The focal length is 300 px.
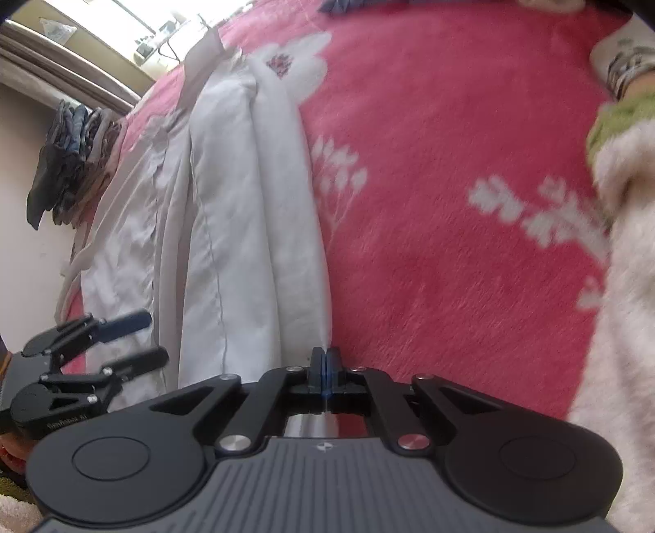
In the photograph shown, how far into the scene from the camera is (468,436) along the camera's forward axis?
0.055 metres

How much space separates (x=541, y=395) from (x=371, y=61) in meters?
0.322

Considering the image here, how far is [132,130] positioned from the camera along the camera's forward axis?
1.871ft

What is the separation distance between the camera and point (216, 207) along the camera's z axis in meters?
0.238

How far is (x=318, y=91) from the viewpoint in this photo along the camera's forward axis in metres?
0.273

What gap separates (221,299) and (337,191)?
114mm

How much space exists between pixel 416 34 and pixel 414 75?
88 mm

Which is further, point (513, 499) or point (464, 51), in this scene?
point (464, 51)

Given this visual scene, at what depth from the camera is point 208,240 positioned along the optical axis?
23.3 cm

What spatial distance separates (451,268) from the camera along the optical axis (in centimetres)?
16.5

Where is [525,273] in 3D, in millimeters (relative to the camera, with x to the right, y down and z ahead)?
(111, -4, 144)

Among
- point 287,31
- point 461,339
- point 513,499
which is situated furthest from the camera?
point 287,31

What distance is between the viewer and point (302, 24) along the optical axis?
1.202 ft

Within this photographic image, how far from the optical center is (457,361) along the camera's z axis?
149 mm

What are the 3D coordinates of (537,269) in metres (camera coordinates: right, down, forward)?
(0.118, -0.006, 0.141)

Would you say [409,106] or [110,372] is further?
[409,106]

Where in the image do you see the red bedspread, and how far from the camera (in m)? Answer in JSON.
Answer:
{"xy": [430, 205], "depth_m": 0.182}

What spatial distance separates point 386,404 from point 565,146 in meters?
0.209
